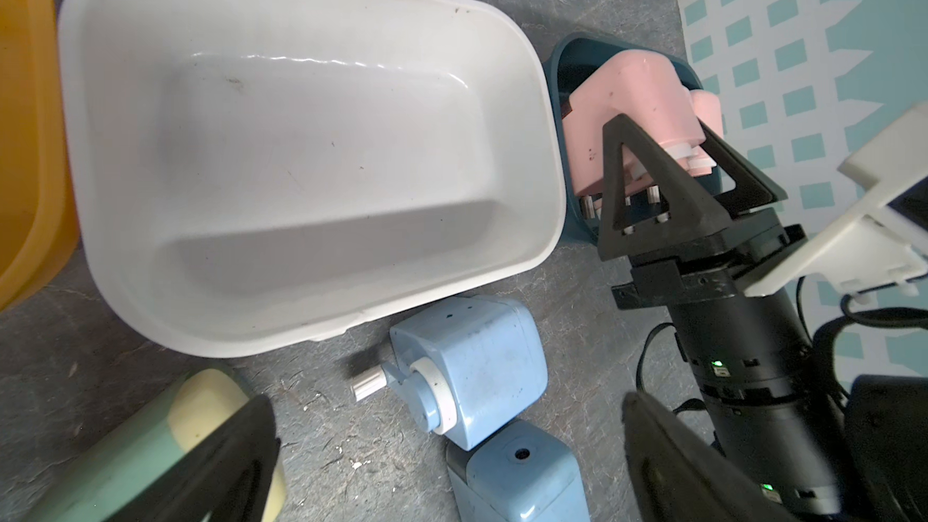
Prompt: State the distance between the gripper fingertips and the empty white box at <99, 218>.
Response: 13.2 cm

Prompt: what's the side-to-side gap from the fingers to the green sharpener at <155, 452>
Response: left by 9.3 cm

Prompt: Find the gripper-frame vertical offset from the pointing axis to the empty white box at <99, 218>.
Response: up by 3.3 cm

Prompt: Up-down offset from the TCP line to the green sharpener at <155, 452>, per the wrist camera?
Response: down by 2.5 cm

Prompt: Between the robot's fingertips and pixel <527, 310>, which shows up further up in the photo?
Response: pixel <527, 310>

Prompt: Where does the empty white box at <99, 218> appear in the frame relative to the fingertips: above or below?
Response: above

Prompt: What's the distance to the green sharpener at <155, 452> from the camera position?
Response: 11.2 cm

